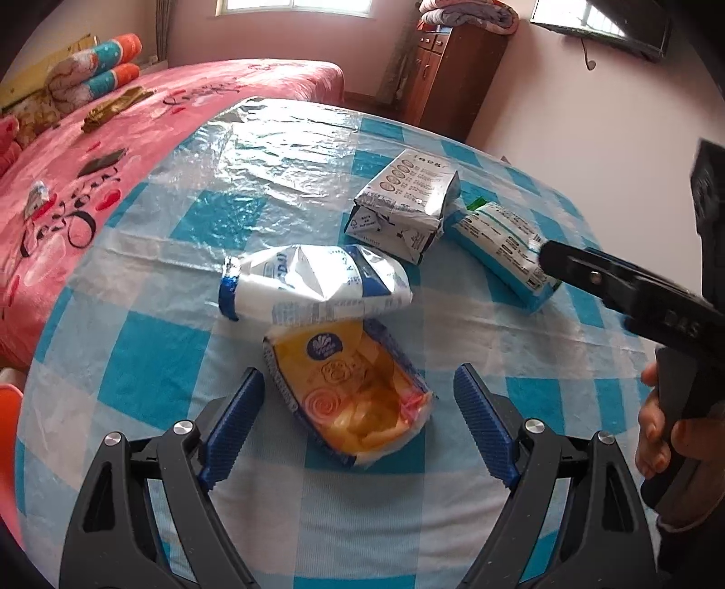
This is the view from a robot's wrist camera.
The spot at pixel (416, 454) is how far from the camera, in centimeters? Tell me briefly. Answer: Approximately 12 cm.
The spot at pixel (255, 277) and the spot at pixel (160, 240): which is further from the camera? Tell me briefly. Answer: It's the spot at pixel (160, 240).
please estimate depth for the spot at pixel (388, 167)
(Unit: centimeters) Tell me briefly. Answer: Somewhere near 20 cm.
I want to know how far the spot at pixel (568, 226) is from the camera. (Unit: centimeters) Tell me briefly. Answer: Estimated at 31 cm.
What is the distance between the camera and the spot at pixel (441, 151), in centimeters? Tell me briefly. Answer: Maybe 32 cm.
